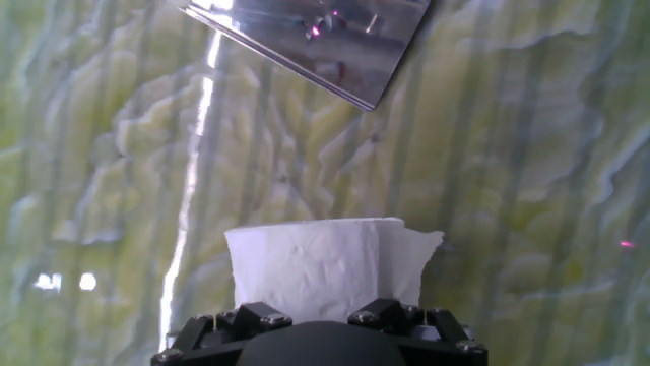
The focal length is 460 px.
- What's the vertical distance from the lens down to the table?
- About 13.6 inches
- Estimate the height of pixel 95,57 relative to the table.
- About 0.0 inches
